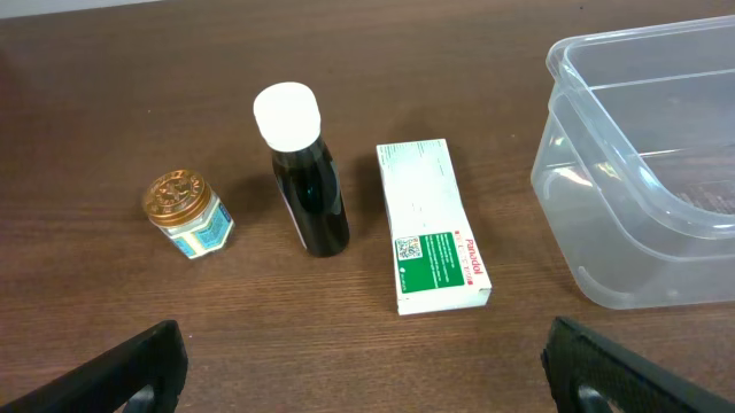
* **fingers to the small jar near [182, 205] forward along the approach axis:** 13.0 centimeters
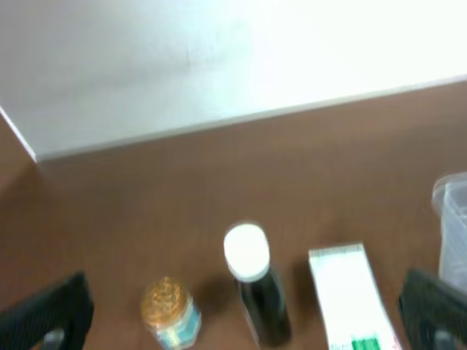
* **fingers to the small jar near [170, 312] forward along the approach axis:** 11.4 centimeters
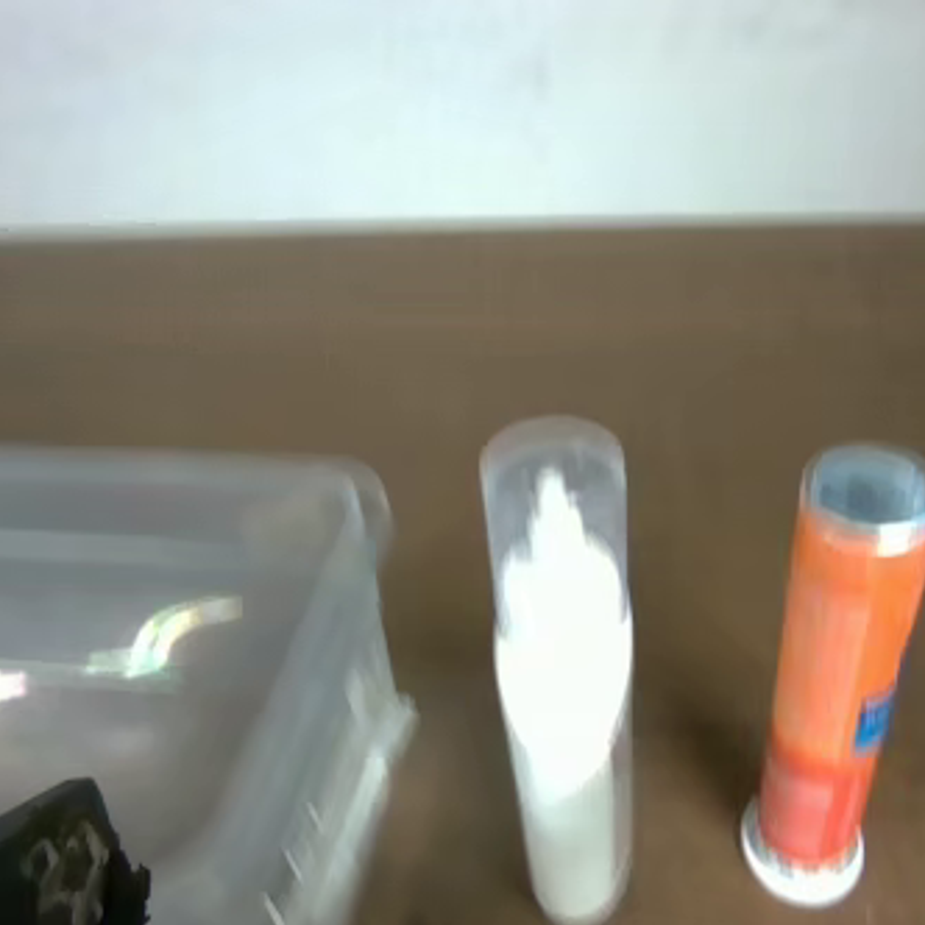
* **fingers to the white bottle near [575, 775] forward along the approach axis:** 9.1 centimeters
